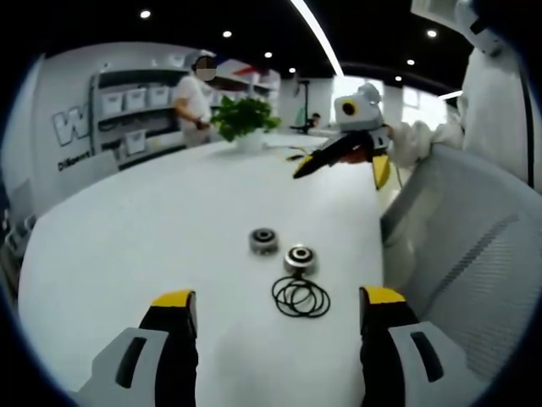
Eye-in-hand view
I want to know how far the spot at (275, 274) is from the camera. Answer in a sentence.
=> That's 0.209 meters.
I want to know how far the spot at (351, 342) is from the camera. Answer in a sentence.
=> That's 0.124 meters.
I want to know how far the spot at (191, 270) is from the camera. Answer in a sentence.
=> That's 0.205 meters.
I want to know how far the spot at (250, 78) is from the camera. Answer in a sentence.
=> That's 2.872 meters.
